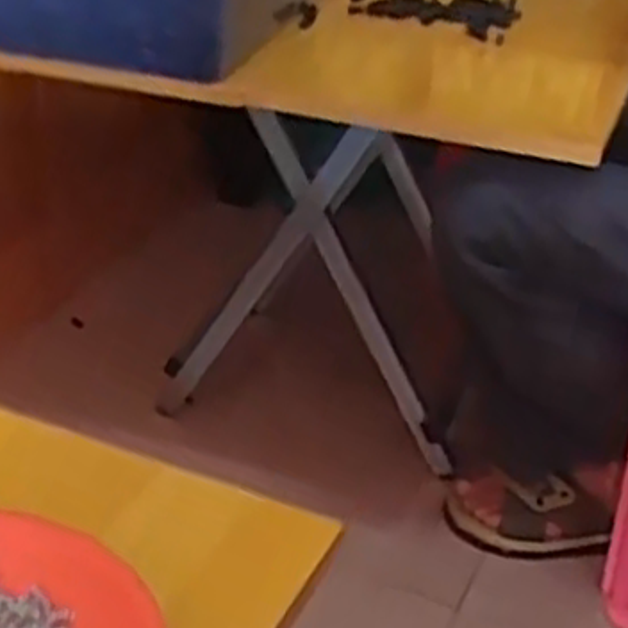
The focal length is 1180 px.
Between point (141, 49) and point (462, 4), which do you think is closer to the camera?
point (141, 49)

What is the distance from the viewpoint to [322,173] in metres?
1.198

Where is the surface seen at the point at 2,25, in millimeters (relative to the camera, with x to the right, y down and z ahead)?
(-285, -263, 1073)

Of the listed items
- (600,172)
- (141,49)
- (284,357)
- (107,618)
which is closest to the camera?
(107,618)

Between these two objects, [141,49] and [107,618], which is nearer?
[107,618]

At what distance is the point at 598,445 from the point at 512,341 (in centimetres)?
17.7

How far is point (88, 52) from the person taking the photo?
1069mm

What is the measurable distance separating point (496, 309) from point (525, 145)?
0.166 m

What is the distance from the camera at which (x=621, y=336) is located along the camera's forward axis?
41.23 inches

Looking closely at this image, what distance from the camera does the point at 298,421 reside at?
1432mm

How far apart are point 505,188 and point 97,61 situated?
0.391 meters

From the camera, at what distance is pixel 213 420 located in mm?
1436

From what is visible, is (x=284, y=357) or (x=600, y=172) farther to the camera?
(x=284, y=357)

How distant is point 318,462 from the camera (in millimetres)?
1450

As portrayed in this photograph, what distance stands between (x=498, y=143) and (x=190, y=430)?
0.610m

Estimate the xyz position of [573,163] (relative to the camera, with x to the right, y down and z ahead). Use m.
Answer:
(0.203, -0.117, 0.934)

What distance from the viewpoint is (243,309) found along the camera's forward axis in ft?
4.462

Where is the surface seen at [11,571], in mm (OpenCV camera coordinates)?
(-127, 108, 484)

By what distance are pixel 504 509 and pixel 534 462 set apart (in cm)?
6.8

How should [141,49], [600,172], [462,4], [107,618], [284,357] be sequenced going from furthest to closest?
[284,357] > [462,4] > [141,49] > [600,172] > [107,618]

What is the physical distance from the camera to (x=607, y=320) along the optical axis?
3.387 ft

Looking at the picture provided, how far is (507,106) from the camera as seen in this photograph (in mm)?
1400

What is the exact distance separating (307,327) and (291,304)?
3.8cm
